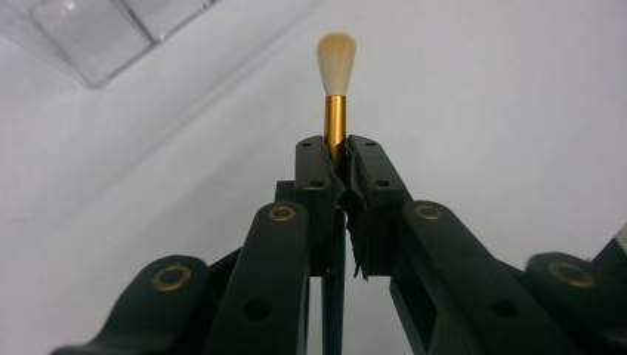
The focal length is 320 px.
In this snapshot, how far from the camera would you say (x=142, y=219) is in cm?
16.7

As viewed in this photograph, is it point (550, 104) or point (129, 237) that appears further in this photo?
point (550, 104)

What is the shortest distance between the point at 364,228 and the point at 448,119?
13.1cm

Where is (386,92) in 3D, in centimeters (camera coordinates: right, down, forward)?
(4.3, -5.0, 18.7)

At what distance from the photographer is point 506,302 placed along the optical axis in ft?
0.174

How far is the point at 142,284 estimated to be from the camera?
0.057 meters

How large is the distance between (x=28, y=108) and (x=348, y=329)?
0.205 metres

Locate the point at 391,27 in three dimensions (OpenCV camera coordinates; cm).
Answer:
(4.7, -9.0, 19.2)

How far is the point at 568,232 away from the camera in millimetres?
188

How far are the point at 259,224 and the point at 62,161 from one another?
0.503ft

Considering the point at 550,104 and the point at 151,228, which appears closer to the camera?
the point at 151,228

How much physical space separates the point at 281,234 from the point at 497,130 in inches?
6.83

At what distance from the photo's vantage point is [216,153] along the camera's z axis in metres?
0.175

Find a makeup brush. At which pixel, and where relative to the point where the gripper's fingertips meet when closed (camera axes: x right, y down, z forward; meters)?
(336, 89), offset (-0.002, -0.033, 0.001)

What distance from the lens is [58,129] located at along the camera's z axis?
16.8 centimetres

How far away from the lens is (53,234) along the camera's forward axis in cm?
16.2

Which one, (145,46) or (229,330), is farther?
(145,46)

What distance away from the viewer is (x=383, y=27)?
0.628ft
